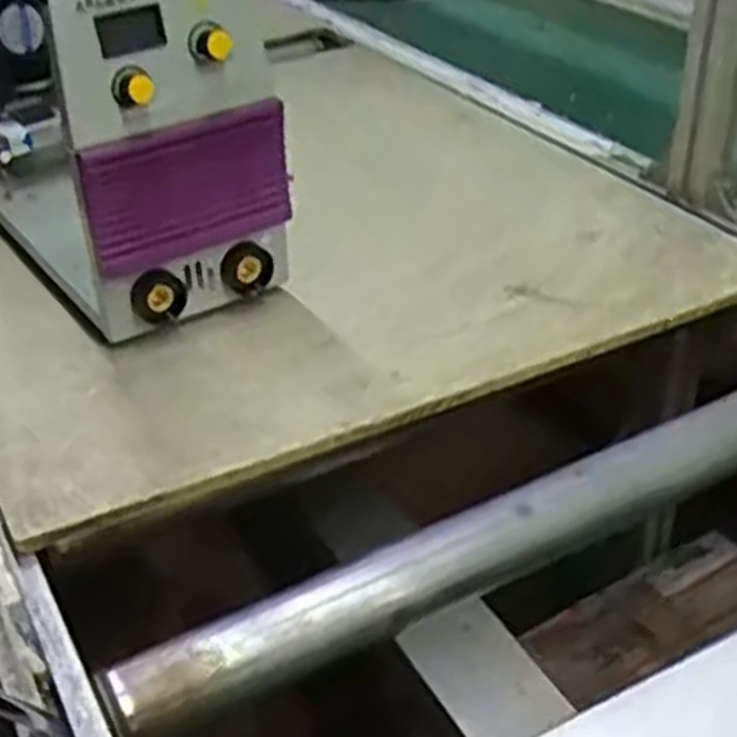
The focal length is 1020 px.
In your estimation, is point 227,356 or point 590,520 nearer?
point 590,520

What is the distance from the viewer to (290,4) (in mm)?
1452

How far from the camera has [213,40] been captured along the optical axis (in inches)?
25.96

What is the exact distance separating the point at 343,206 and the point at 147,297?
24.4cm

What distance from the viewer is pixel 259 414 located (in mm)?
674

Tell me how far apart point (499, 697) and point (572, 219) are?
1.314 feet

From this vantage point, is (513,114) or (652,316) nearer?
(652,316)

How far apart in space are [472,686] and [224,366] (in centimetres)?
32.6

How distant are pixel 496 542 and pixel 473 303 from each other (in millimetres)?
255

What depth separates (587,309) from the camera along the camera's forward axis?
2.515ft

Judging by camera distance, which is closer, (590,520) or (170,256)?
(590,520)

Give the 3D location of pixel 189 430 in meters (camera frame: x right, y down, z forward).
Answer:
(-0.117, 0.040, 0.655)

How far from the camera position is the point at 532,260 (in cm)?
84.8

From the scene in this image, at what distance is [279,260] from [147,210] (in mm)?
126

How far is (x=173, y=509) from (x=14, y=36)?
0.497 m

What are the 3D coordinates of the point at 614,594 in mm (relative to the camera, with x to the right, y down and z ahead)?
(260, 239, 1075)

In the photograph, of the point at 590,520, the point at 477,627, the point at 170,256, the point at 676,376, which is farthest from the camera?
the point at 676,376

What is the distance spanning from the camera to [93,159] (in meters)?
0.632

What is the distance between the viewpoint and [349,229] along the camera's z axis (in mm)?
878

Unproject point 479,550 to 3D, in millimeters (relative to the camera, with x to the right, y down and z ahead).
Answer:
(66, 109, 604)

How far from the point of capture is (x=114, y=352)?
0.733 m

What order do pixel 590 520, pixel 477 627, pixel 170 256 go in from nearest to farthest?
1. pixel 590 520
2. pixel 170 256
3. pixel 477 627

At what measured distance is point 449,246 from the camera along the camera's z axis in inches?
34.03
